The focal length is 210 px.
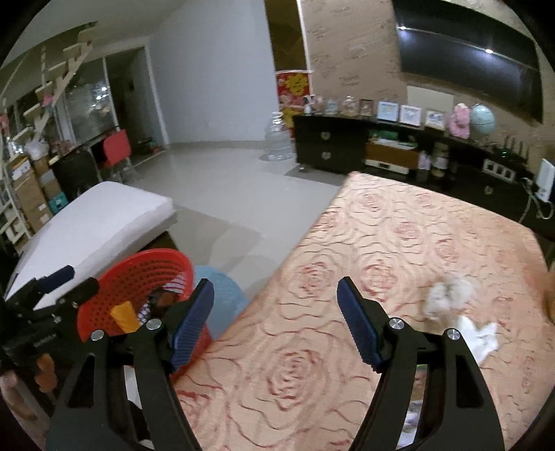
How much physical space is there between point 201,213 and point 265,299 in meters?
1.135

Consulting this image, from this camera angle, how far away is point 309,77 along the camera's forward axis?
4.736ft

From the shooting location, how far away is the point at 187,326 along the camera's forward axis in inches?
3.09

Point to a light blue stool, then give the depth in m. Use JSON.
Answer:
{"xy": [222, 294], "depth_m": 0.458}

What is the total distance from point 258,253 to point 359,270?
68.5cm

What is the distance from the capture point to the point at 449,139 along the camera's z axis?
818 millimetres

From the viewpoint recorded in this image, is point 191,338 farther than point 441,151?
No

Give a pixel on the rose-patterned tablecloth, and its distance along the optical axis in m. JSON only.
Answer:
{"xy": [347, 249], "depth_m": 0.354}

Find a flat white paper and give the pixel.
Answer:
(480, 334)

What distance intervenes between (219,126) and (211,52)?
986mm

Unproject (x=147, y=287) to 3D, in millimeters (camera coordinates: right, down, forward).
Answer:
(-241, 110, 341)

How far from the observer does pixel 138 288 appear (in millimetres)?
329

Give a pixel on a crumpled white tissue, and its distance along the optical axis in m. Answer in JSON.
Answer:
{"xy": [447, 294], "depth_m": 0.210}

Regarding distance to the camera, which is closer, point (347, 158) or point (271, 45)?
point (347, 158)

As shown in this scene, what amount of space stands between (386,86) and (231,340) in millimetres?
1747

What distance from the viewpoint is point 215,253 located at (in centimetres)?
99.9

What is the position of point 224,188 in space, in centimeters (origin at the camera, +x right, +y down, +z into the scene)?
(-38.2, -30.7, 156.1)

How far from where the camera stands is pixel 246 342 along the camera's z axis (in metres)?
0.244

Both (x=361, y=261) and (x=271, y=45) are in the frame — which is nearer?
(x=361, y=261)

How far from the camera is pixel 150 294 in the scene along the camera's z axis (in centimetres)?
31.7

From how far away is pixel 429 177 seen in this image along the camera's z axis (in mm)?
1173
